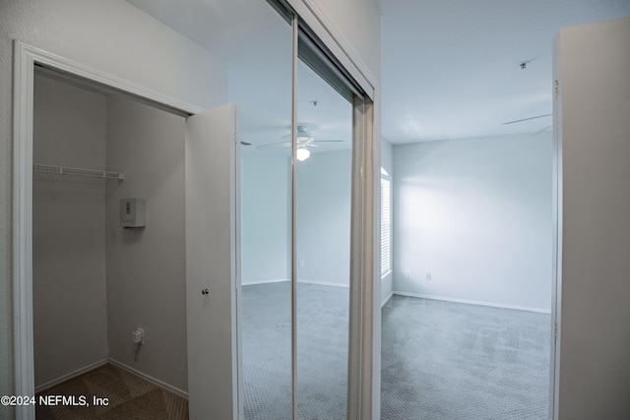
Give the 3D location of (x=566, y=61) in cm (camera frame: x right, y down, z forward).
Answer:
(98, -58, 110)

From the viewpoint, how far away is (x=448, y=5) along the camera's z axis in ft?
4.96

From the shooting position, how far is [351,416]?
5.08 ft

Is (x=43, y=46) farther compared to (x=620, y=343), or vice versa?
(x=620, y=343)

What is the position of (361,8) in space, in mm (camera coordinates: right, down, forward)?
(222, -957, 1339)

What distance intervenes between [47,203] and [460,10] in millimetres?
1969

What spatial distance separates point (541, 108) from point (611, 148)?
2.75m

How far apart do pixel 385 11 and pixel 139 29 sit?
1.47m

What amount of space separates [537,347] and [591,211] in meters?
2.91

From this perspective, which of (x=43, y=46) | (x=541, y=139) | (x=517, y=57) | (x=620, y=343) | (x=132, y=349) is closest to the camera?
(x=43, y=46)

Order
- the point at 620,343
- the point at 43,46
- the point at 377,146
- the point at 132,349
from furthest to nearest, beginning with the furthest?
1. the point at 377,146
2. the point at 620,343
3. the point at 132,349
4. the point at 43,46

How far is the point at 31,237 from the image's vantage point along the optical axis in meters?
0.36

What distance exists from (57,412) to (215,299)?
34 cm

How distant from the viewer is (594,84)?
41.7 inches

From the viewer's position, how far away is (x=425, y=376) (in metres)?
2.53

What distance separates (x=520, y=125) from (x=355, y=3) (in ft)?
11.8

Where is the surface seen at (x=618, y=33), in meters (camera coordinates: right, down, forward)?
(1.11, -0.64, 1.03)

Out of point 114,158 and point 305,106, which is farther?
point 305,106

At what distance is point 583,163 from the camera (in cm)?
106

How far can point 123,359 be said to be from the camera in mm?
507

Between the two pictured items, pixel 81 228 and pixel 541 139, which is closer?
pixel 81 228

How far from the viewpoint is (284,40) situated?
38.7 inches

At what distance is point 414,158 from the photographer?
193 inches
